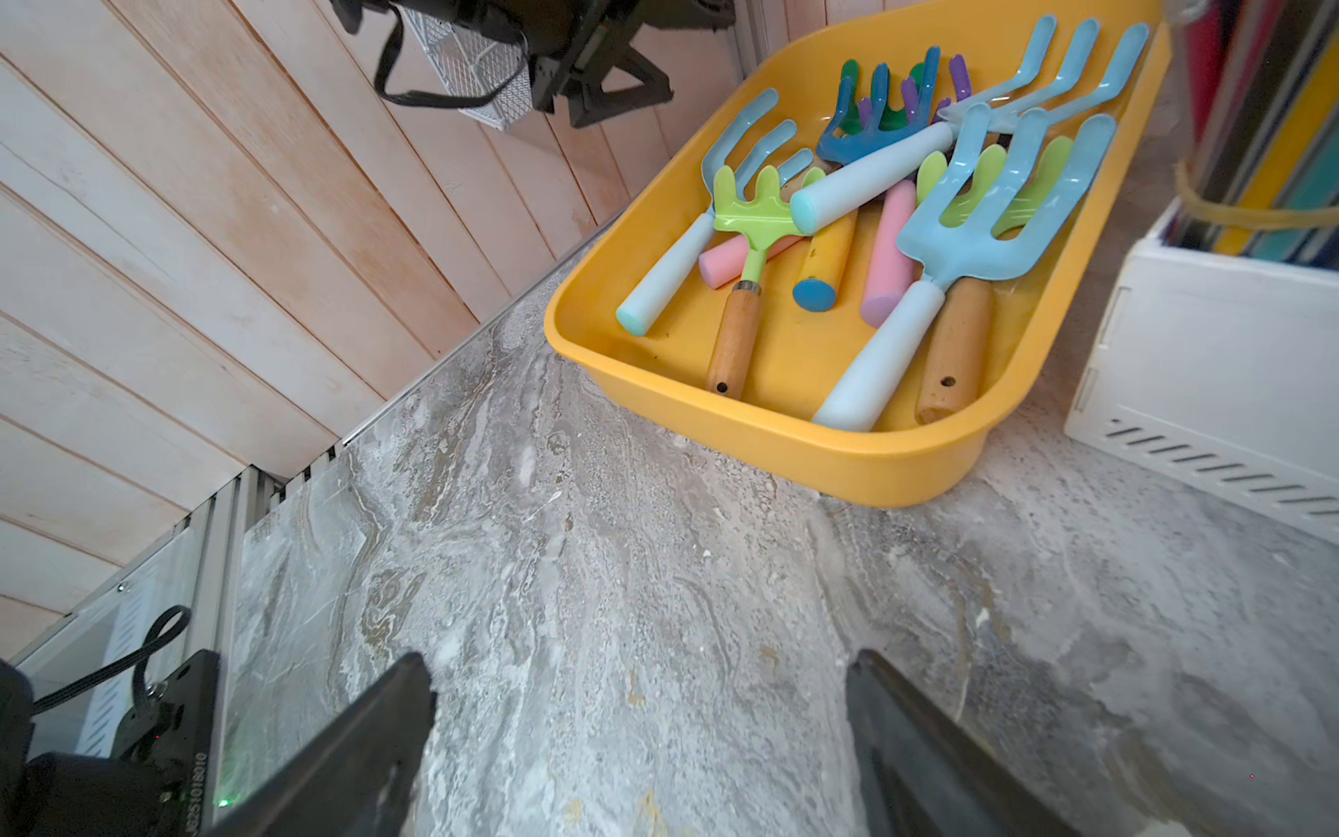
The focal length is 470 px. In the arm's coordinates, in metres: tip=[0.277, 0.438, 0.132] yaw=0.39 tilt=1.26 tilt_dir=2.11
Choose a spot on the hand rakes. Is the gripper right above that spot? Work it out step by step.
Hand rakes: at (999, 225)
Going straight down, the gripper lands at: (771, 777)
Offset right in the picture: about 0.163 m
Offset up in the picture: about 0.205 m
Picture right, in the arm's axes = (cos(yaw), sin(yaw)) = (cos(0.39), sin(0.39)) = (0.925, 0.380)
Picture up, in the arm's axes = (-sin(yaw), cos(yaw)) = (-0.380, 0.925)
Move = offset right * picture right + offset up * picture up = 0.163 * (0.925, 0.380) + 0.205 * (-0.380, 0.925) = (0.073, 0.252) m
New position = tip + move = (0.277, 0.438) + (0.073, 0.252) = (0.350, 0.690) m
Distance to move = sqrt(0.073^2 + 0.252^2) = 0.262 m
Lined up (within 0.02 m)? 0.262 >= 0.02, so no
